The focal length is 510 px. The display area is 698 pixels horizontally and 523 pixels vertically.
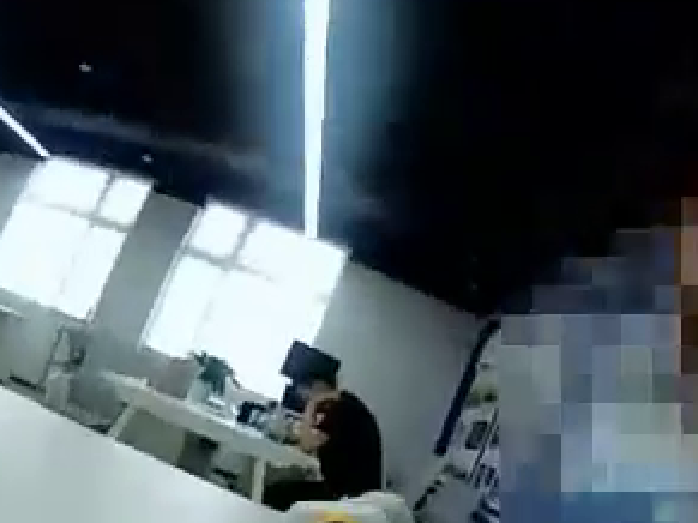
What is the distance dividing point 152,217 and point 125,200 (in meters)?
0.34

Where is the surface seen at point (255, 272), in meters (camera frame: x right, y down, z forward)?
(-0.840, 0.085, 4.561)

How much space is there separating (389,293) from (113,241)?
102.41 inches

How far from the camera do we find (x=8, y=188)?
436.5 cm

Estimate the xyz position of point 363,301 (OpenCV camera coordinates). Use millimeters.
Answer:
(124, 346, 4429)

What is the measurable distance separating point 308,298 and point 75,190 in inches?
102.29

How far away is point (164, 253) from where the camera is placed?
447.1cm

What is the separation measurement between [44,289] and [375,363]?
3.21 meters

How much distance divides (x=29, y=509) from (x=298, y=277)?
167.13 inches

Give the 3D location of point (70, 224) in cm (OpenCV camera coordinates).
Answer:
(-265.6, -52.4, 444.0)

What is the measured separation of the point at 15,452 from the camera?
1.476ft

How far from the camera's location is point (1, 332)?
380.2cm

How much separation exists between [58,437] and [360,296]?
3.92 metres

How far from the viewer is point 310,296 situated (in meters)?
4.52

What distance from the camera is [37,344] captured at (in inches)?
151.31

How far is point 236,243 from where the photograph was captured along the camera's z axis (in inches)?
181.94

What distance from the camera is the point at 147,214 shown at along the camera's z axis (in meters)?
4.56

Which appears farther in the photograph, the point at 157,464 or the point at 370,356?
the point at 370,356

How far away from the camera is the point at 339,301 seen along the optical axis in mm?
4414
